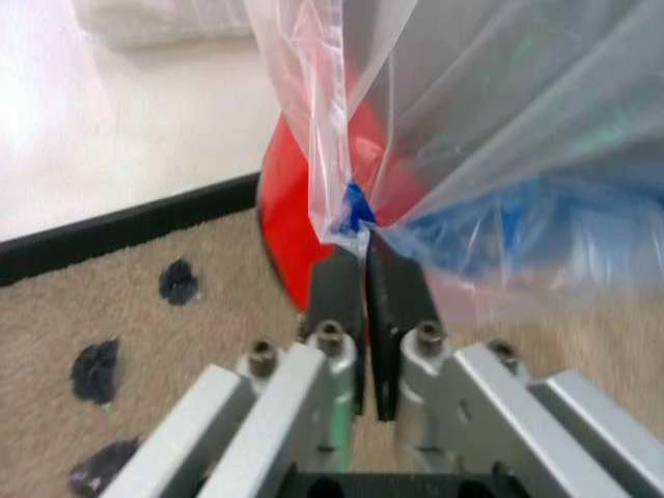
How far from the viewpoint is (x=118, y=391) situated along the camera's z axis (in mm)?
391

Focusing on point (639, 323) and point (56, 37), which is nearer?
point (56, 37)

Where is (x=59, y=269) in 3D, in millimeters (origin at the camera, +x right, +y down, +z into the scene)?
(-358, 18, 441)

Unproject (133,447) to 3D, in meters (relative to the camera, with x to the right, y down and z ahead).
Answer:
(-0.216, 0.162, 0.366)

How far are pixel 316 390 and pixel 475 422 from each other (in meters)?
0.035

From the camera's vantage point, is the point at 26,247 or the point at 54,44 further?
the point at 26,247

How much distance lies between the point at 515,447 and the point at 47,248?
20.94 inches

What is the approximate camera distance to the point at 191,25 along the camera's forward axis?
35.3 centimetres

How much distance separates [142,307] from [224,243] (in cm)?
13.1

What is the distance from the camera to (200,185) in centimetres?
49.7

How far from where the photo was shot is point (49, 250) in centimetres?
42.3

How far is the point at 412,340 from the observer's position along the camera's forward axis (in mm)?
92

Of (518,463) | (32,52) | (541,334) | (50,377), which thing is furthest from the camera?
(541,334)

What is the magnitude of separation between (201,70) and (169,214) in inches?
6.71

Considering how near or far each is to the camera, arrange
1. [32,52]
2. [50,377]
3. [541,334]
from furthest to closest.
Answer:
1. [541,334]
2. [50,377]
3. [32,52]

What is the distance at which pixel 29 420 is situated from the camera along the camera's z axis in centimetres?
36.0

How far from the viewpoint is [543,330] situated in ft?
1.754

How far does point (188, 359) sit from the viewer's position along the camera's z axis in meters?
0.425

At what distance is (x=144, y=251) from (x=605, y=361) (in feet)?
2.362

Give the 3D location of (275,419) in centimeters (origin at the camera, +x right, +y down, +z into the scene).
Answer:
(-1.1, 2.5, 6.6)

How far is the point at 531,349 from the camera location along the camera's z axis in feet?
1.674

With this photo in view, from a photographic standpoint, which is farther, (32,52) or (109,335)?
(109,335)

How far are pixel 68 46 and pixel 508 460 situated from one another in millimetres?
428
